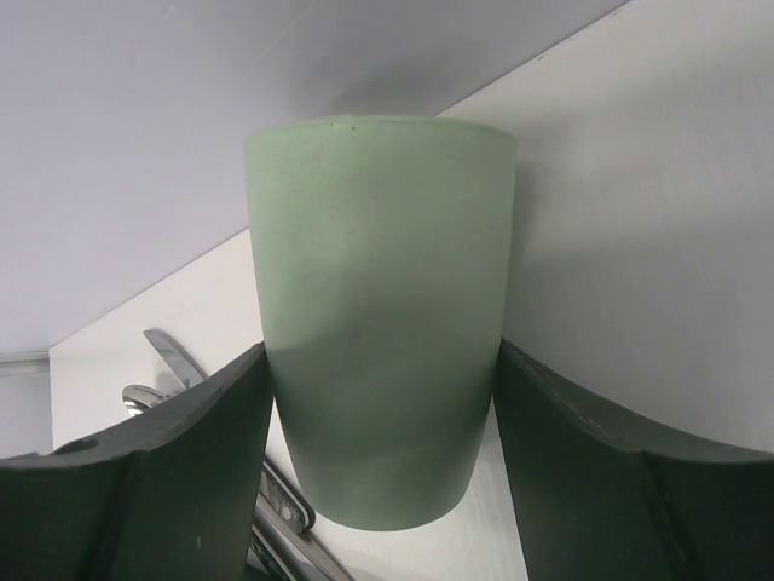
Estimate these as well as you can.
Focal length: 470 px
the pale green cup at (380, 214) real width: 0.06 metres.
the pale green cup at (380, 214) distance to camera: 0.10 metres.
